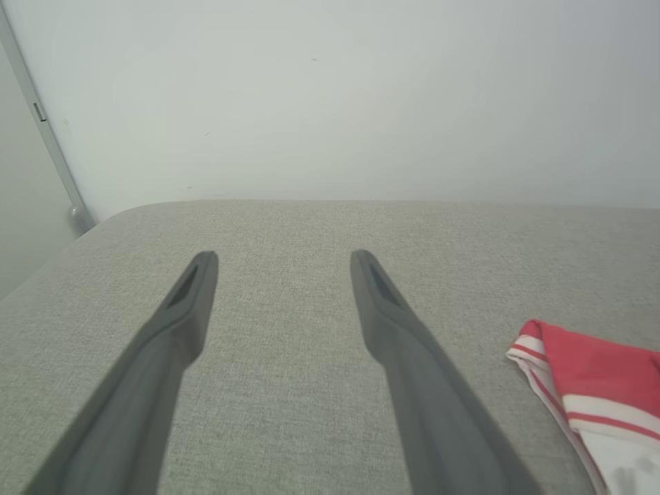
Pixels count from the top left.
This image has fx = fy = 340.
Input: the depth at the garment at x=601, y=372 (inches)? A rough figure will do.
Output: 8 in.
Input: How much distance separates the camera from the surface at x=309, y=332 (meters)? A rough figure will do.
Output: 0.25 m or so.
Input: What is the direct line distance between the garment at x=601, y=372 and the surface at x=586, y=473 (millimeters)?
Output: Best guess: 56 mm.
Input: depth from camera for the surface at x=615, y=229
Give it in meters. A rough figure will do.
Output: Somewhere near 0.37 m.
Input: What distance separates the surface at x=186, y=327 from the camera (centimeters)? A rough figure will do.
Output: 8 cm.
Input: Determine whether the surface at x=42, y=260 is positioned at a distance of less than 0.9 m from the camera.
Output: Yes.
